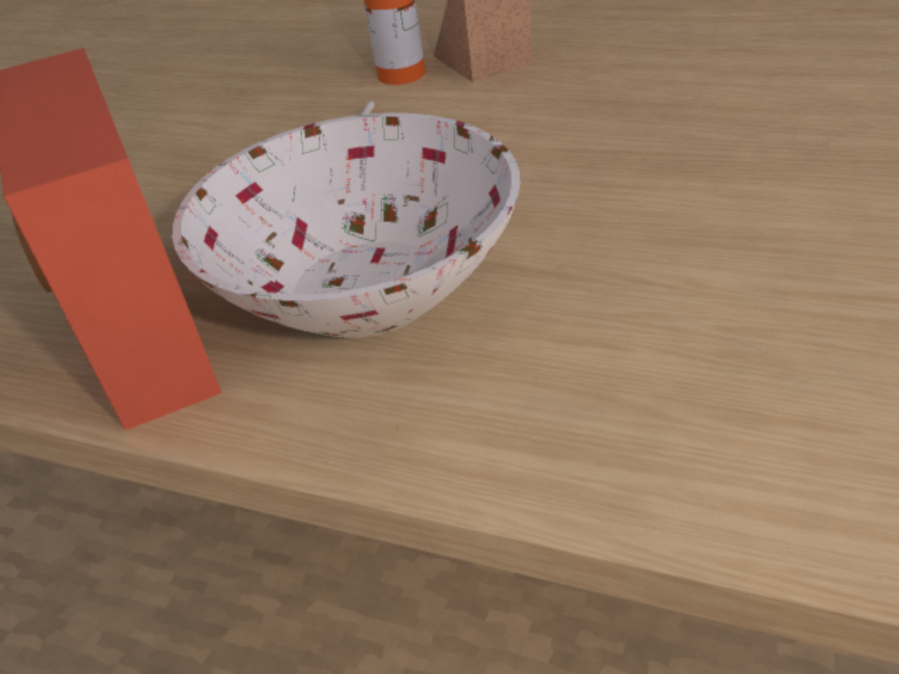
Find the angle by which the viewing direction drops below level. 40 deg.
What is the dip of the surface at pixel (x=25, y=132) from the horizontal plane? 0 deg.
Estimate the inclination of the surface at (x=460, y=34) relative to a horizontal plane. 90 deg.
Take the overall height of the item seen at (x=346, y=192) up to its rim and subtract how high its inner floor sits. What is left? 2.6 inches.
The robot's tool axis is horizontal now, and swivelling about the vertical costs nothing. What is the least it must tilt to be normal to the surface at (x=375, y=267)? 90 deg.
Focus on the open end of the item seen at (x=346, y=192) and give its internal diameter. 7.5 inches.
